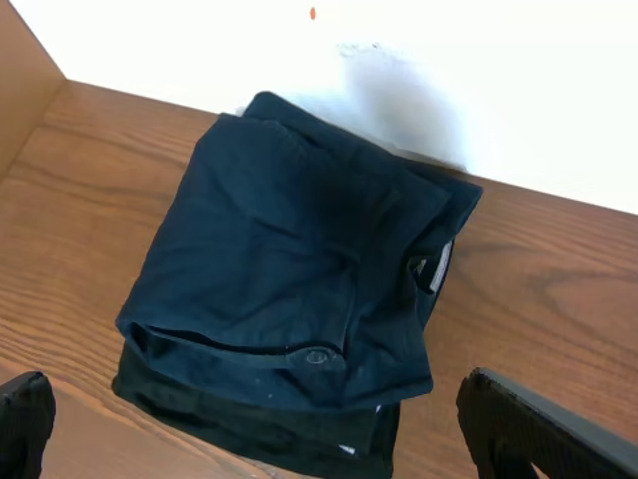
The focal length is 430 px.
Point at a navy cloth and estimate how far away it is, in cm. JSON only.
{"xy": [278, 306], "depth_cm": 34.4}
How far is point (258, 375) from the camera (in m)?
0.353
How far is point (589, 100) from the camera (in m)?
0.320
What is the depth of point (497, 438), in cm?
8.0
